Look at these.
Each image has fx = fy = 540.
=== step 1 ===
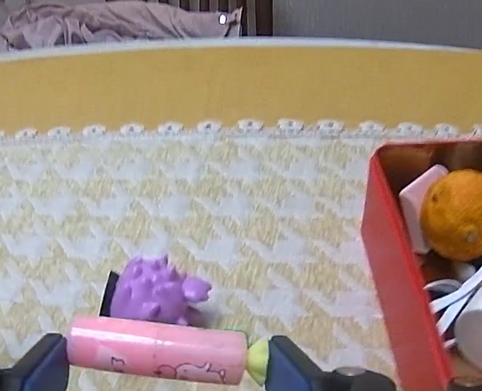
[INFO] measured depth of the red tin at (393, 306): 11 inches
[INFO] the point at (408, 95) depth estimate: 20 inches
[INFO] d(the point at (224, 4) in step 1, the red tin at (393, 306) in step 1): 39 inches
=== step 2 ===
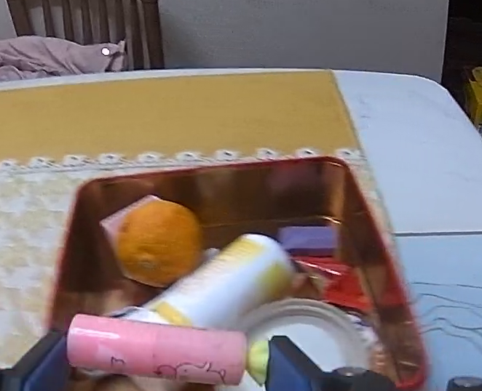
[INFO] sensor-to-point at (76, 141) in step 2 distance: 20 inches
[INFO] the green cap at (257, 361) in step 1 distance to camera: 5 inches
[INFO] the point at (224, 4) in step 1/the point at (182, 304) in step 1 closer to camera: the point at (182, 304) in step 1
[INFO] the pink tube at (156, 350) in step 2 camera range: 5 inches
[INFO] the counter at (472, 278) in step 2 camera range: 14 inches
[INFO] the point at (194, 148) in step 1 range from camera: 18 inches
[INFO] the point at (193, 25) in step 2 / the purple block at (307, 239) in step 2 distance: 41 inches
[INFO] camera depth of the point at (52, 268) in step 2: 15 inches
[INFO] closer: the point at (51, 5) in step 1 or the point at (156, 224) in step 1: the point at (156, 224) in step 1
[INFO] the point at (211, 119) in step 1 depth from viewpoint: 19 inches
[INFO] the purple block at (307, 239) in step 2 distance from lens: 14 inches
